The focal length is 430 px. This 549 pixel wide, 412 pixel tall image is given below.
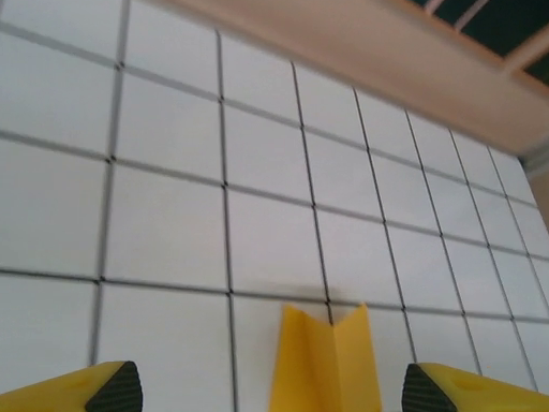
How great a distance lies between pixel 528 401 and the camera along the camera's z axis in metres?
0.070

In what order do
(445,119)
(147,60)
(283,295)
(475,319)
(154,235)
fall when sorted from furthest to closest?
(445,119) > (475,319) > (147,60) > (283,295) > (154,235)

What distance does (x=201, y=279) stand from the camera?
327 mm

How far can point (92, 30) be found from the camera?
1.255ft

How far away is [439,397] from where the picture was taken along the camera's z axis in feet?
0.243

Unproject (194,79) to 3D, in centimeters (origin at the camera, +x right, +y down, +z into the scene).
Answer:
(-7.9, -12.4, 42.4)

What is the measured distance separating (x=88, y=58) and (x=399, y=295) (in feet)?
1.222

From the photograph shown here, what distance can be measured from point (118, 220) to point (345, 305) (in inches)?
8.53

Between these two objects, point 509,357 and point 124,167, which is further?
point 509,357

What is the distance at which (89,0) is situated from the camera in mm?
397

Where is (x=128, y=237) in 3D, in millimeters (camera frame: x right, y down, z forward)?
(-108, 24, 311)

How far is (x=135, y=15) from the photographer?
16.53 inches

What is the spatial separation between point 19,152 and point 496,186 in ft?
2.150

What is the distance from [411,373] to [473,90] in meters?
0.668

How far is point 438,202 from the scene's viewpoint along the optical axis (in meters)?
0.562

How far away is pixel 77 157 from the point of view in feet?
1.047

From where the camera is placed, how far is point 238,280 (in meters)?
0.345

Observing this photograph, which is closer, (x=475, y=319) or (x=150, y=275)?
(x=150, y=275)

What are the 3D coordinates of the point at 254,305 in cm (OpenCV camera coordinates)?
(-1.6, 8.1, 34.2)

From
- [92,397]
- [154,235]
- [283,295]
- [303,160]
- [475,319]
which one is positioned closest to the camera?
[92,397]

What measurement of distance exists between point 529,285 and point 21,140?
2.087 ft

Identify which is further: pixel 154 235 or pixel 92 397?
pixel 154 235

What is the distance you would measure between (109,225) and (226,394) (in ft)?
0.487
